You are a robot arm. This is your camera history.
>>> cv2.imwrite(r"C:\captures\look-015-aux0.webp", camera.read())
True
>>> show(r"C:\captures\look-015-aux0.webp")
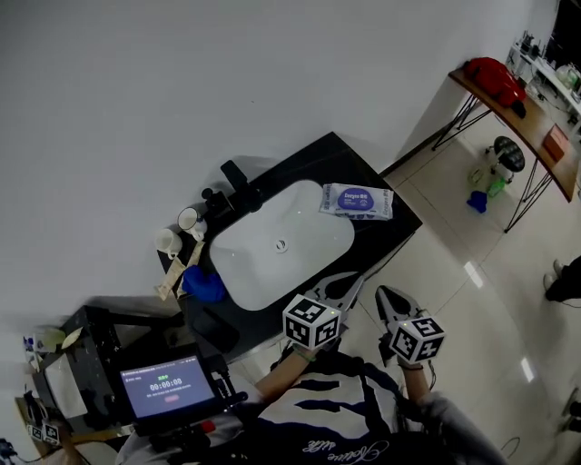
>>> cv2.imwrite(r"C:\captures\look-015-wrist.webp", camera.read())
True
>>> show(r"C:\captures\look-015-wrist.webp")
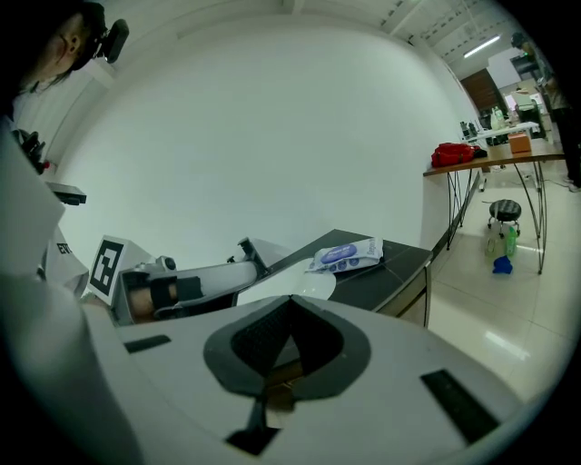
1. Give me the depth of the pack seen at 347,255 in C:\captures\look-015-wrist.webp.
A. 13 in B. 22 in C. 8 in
A
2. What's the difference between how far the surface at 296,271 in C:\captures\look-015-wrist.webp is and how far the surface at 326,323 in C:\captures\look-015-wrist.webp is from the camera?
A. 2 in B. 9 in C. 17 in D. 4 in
C
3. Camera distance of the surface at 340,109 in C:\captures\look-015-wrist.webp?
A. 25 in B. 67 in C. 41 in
A
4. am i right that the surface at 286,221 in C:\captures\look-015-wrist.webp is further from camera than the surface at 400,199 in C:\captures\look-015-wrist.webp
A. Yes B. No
B
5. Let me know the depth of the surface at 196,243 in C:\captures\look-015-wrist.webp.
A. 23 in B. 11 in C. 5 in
A
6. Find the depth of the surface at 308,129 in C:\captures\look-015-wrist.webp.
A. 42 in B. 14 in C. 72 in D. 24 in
D
